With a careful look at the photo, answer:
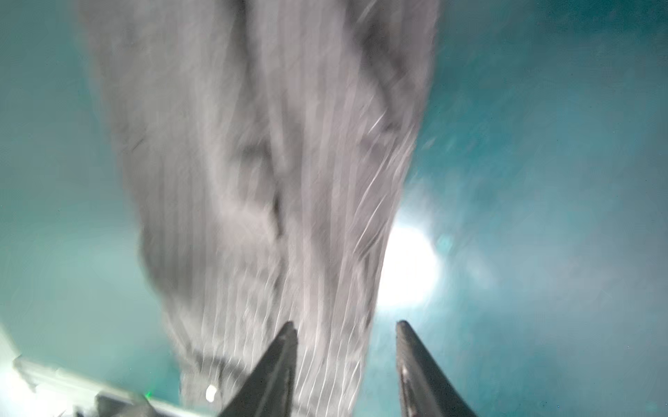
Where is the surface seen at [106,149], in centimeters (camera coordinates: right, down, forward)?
(-22.6, -4.9, 22.8)

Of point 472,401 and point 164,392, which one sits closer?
point 472,401

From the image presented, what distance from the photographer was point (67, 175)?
0.255 metres

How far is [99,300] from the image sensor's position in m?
0.332

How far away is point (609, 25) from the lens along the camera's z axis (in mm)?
119

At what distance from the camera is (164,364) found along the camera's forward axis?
35.1cm

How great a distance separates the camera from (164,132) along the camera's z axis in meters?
0.204

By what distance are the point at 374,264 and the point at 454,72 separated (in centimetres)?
14.1

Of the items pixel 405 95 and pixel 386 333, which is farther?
pixel 386 333

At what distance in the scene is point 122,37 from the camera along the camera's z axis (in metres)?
0.184

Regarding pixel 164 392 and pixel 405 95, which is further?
pixel 164 392

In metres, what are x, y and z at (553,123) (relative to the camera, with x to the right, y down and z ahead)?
(0.127, -0.044, 0.138)

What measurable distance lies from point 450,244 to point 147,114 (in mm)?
270

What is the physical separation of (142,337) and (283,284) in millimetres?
283

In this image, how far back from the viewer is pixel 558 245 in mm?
160

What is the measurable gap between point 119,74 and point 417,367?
284 millimetres

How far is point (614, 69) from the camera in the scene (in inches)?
4.87
